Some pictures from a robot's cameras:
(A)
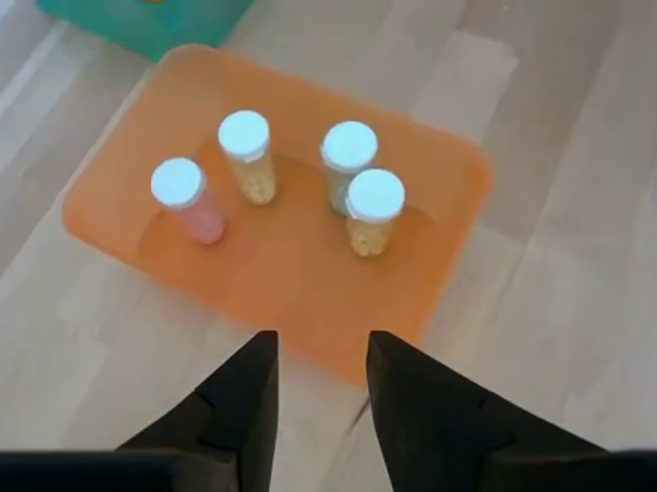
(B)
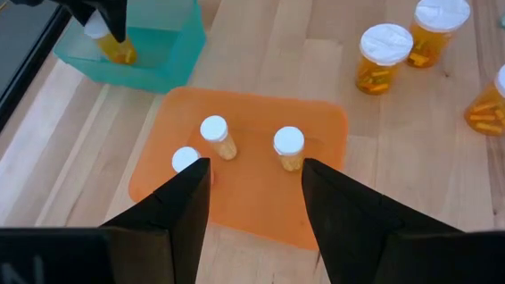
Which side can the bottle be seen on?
Right.

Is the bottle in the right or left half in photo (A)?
Left.

